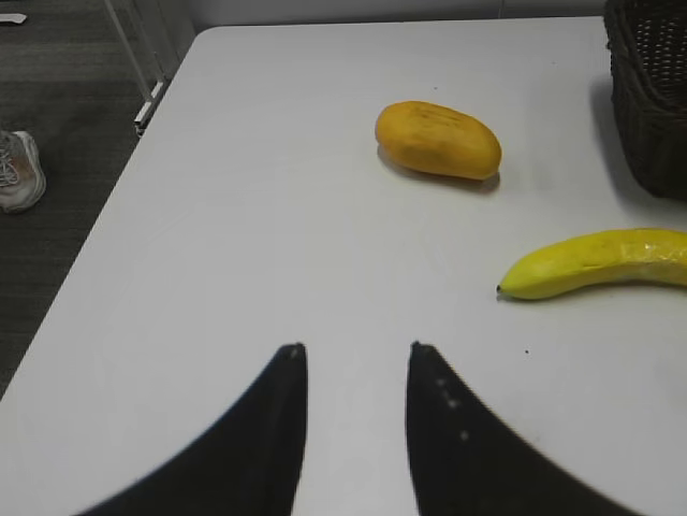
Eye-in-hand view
Taking the orange-yellow mango as the reference point, is the yellow banana to the right or to the left in the picture?
Right
Should the yellow banana go down or up in the frame in order to reach the orange-yellow mango?
Up
Is the orange-yellow mango too wide for fingers limited to a 0.07 m opening? Write 1 for yes and 0 for no.
0
